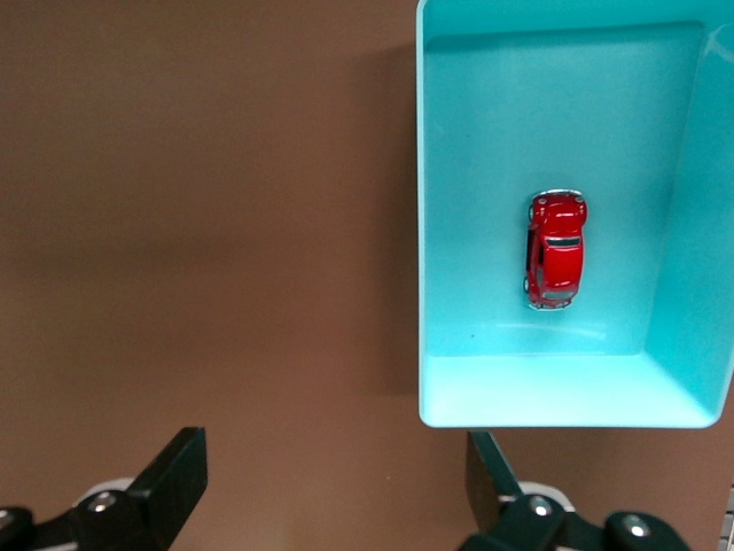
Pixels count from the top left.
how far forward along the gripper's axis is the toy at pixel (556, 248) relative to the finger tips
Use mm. 228 millimeters
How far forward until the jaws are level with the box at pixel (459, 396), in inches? 9 inches
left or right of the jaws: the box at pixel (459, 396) right
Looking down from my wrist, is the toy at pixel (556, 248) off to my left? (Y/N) N
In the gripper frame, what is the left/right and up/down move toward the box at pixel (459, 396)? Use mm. right 94 millimeters / down 76 millimeters
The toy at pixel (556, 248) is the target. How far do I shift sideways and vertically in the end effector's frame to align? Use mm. right 176 millimeters / up 59 millimeters
